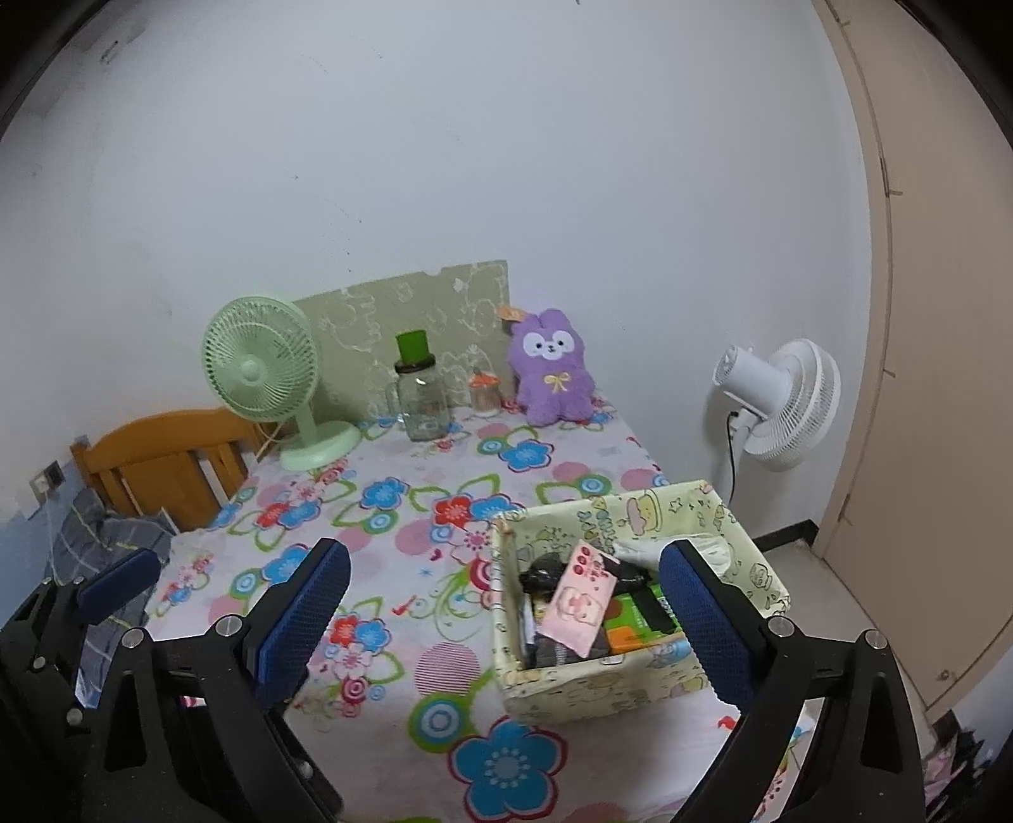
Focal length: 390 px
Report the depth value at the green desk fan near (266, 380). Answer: 52 cm
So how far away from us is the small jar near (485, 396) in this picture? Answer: 72 cm
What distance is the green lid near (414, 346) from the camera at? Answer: 62 cm
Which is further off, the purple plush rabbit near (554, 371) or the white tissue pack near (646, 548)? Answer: the purple plush rabbit
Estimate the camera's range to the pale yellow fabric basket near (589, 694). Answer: 20 cm
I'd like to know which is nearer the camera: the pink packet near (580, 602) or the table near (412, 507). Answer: the pink packet
